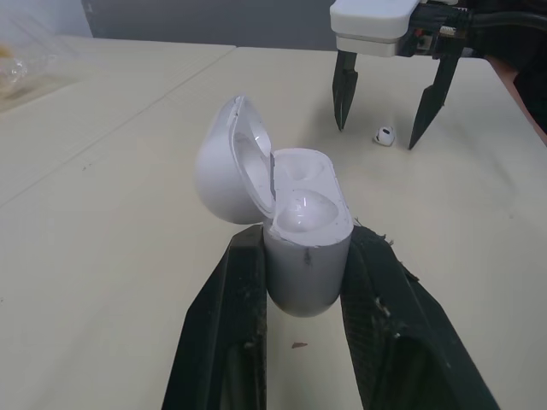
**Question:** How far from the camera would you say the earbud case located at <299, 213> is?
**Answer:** 0.078 metres from the camera.

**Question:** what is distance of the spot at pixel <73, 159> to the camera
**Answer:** 0.302 metres, roughly.

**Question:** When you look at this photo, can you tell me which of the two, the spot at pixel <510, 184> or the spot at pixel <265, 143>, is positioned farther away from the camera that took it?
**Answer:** The spot at pixel <510, 184> is the more distant one.

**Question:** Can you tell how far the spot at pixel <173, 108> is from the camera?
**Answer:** Close to 0.389 metres.

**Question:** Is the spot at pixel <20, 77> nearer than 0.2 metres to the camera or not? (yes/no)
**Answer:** No

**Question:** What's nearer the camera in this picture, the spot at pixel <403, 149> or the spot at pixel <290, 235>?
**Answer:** The spot at pixel <290, 235> is closest.

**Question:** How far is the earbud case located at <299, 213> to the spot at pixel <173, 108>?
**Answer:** Looks like 0.354 metres.

